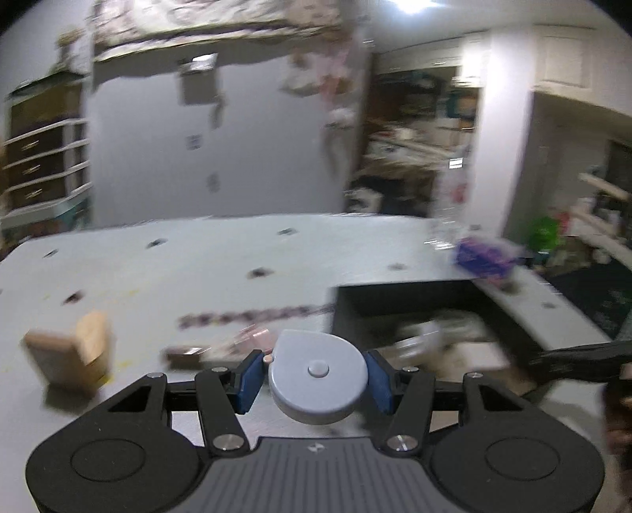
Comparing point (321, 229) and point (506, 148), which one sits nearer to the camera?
point (321, 229)

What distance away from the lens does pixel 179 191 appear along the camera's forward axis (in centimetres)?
104.4

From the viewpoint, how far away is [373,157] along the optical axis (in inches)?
44.41

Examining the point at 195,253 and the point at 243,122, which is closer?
the point at 195,253

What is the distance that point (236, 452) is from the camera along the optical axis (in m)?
0.058

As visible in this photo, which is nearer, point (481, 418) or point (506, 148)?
point (481, 418)

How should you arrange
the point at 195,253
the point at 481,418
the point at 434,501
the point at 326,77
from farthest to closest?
the point at 326,77
the point at 195,253
the point at 481,418
the point at 434,501

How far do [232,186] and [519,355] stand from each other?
111.5 cm

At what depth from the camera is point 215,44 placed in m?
0.761

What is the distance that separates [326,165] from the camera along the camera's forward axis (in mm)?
1165

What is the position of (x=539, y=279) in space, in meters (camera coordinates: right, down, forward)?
(0.508, -0.019, 0.526)

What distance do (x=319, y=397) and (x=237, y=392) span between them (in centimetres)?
3.4

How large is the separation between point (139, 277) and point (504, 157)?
192.2 centimetres

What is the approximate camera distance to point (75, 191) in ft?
2.495

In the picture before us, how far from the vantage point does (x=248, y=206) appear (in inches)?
45.74

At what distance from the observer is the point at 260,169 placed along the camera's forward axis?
110.1 centimetres

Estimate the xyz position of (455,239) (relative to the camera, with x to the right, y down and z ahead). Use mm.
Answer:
(302, -105, 578)

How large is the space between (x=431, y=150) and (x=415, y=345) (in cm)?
232.4

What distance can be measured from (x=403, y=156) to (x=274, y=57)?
1.900m

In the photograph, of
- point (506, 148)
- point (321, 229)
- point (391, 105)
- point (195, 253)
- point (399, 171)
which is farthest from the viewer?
point (391, 105)

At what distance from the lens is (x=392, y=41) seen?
2.034 meters

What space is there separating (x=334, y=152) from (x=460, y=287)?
99.1cm

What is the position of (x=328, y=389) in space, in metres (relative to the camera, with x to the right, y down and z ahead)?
(0.006, 0.041, 0.116)
